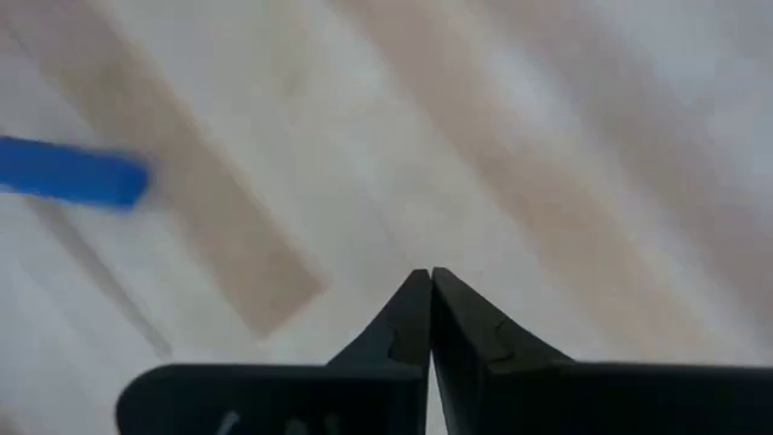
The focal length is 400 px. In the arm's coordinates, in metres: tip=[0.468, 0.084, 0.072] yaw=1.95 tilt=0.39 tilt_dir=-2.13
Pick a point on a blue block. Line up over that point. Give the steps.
Blue block: pixel (74, 174)
Where the gripper would land: (453, 254)
Gap right in the image ≈ -0.172 m
Gap up in the image ≈ 0.036 m
Image right, in the arm's axes = (cos(yaw), sin(yaw)) = (cos(1.95), sin(1.95)) = (-0.370, 0.929)
Image up, in the arm's axes = (-sin(yaw), cos(yaw)) = (-0.929, -0.370)
Move = gap right × image right + gap up × image up = -0.172 × (-0.370, 0.929) + 0.036 × (-0.929, -0.370) = (0.030, -0.173) m
Goal = tip + move = (0.468, 0.084) + (0.030, -0.173) = (0.498, -0.089) m
Distance to move = √(0.030² + (-0.173)²) = 0.176 m
Lined up to begin with (within 0.02 m)? 0.176 ≥ 0.02, so no
